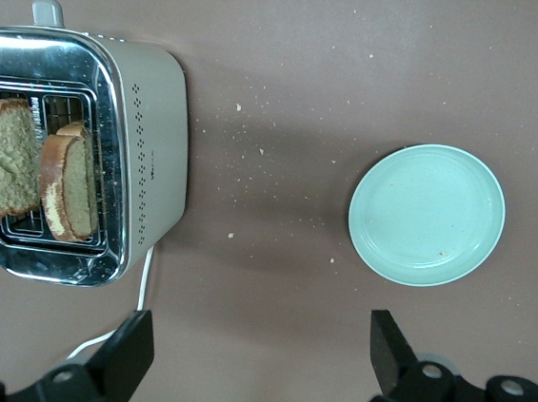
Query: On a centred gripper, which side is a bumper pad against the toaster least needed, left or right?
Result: right
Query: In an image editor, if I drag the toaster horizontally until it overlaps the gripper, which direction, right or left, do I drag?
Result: right
